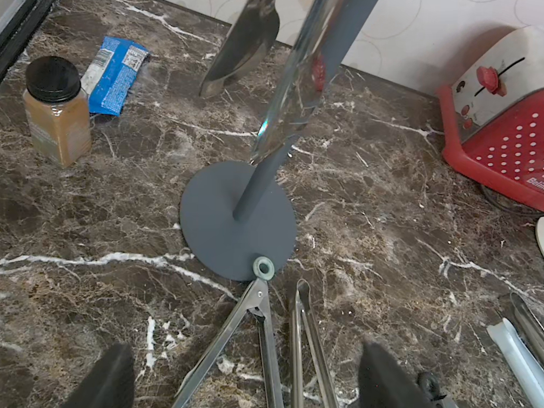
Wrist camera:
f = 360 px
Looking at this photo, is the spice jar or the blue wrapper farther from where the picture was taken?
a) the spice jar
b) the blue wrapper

b) the blue wrapper

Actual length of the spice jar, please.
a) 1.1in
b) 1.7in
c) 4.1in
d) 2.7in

c) 4.1in

